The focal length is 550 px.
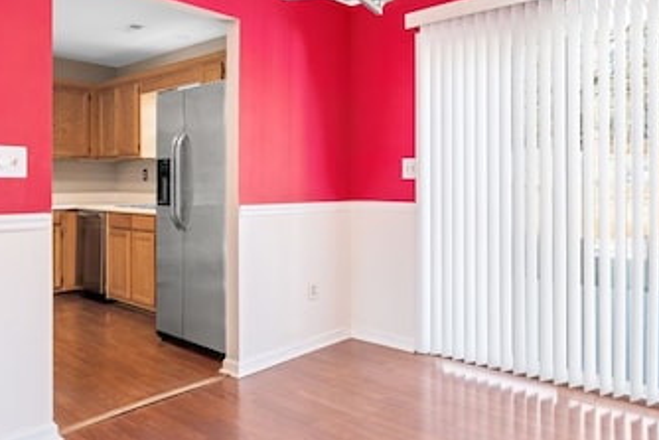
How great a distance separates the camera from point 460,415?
8.80 ft

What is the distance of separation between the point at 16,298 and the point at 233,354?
4.11ft

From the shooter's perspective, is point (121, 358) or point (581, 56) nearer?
point (581, 56)

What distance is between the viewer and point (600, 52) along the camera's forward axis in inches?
104

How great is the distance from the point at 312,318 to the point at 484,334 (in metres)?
1.21

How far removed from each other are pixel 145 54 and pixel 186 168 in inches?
93.9

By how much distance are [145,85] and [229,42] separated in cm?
263

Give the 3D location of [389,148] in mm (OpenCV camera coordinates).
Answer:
(448, -515, 3870)

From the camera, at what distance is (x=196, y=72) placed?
5.13 metres

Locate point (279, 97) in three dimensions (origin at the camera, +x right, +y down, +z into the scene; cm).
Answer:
(-30, -81, 366)

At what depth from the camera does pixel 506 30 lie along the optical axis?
3085mm

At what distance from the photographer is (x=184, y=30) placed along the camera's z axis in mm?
4859

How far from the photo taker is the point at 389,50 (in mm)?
3812

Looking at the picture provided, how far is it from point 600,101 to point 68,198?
579 cm

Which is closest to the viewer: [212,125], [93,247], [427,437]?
[427,437]

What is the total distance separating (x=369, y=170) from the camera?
4.02 metres

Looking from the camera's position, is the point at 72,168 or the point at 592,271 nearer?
the point at 592,271

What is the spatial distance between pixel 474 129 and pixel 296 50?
4.38 feet

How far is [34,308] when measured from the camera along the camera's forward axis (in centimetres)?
271

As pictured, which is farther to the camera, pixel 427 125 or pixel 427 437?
pixel 427 125

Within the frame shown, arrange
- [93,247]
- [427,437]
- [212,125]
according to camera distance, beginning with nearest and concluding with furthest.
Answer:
[427,437], [212,125], [93,247]

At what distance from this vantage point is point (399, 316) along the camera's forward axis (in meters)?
3.86

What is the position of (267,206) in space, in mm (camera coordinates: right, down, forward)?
(-367, -100, 3632)
